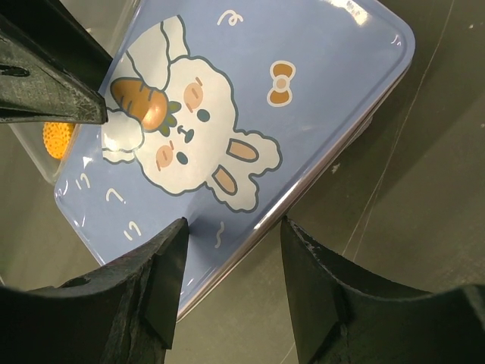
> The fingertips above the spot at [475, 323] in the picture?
Yes.
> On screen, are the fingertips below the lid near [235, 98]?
Yes.
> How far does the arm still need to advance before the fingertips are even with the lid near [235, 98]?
Along the gripper's pointing direction, the lid near [235, 98] lies ahead of the fingertips by 3.5 centimetres.
